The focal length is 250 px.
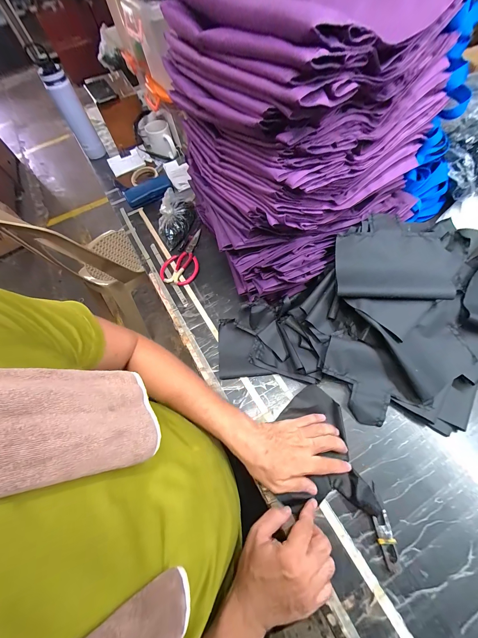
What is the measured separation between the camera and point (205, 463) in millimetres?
333

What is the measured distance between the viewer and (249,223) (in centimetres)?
47.7

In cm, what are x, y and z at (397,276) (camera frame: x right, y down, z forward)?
(28.5, -7.7, 44.5)

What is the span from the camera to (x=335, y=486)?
39.4 centimetres

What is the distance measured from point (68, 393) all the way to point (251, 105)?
0.449m

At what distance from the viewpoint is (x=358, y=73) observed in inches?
13.24

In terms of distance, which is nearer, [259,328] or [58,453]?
[58,453]

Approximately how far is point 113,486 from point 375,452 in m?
0.398

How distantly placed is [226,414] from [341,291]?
0.996 feet

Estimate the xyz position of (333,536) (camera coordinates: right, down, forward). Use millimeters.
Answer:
(141, 324, 368)

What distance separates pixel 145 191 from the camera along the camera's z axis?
2.616ft

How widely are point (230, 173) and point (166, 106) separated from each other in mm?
537

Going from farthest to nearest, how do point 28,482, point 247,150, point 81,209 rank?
point 81,209 → point 247,150 → point 28,482

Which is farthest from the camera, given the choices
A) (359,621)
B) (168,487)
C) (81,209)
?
(81,209)

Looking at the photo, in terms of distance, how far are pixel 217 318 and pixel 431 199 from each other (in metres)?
0.586

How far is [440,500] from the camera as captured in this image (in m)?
0.375

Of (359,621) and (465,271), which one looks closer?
(359,621)

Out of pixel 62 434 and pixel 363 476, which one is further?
pixel 363 476

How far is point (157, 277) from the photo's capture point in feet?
2.145

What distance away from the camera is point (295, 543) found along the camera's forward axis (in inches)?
12.69

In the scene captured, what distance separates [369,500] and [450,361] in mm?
275

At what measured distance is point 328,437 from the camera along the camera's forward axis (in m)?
0.390

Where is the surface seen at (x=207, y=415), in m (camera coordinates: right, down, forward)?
(-0.048, 0.148, 0.378)
